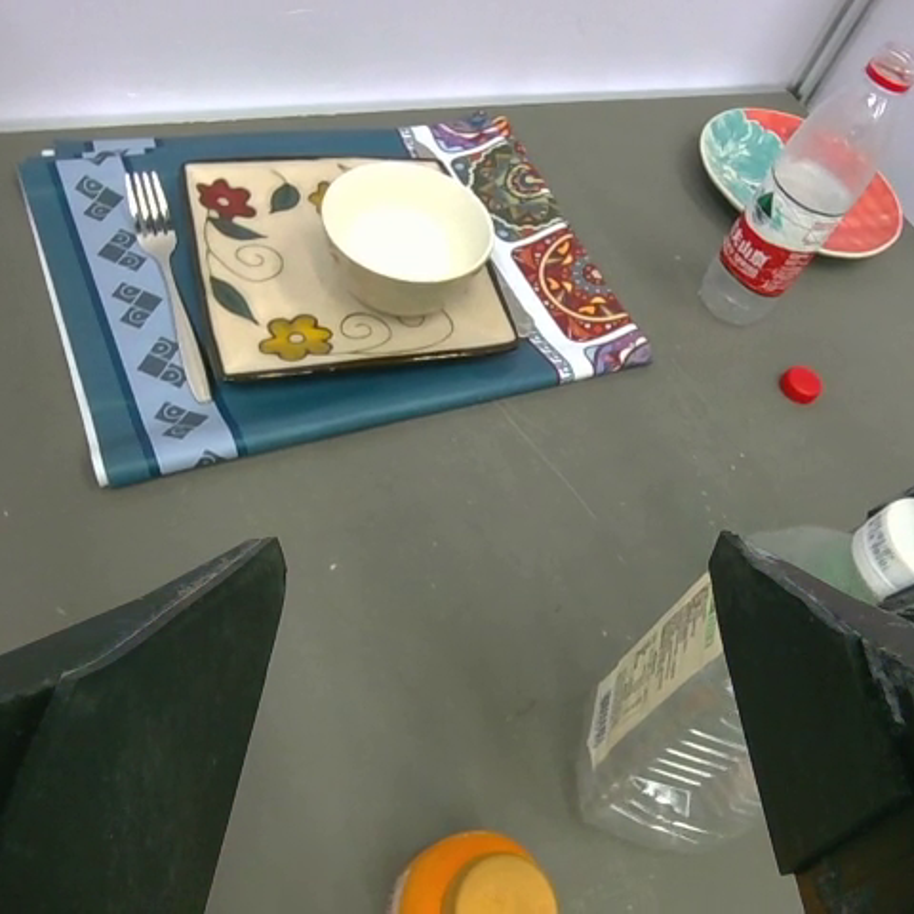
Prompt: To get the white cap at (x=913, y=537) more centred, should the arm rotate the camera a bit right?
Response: yes

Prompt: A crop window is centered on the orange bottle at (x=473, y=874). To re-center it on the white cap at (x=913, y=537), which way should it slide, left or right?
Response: right

